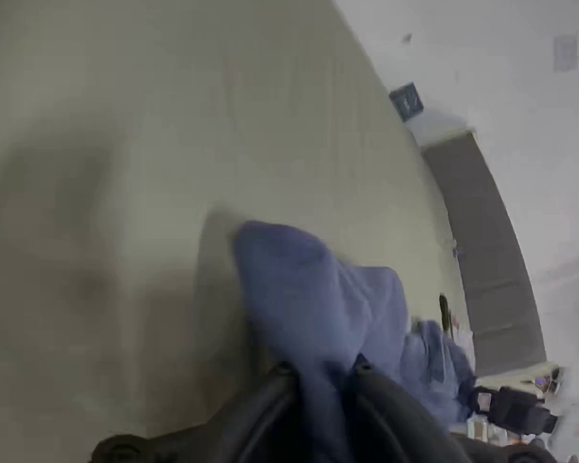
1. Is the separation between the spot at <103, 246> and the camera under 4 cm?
Nope.
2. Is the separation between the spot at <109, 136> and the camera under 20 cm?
Yep.
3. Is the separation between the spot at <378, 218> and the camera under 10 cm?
Nope.
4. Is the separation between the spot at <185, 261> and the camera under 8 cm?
Nope.
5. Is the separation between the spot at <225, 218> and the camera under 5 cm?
Nope.
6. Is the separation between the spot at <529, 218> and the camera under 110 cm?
Nope.
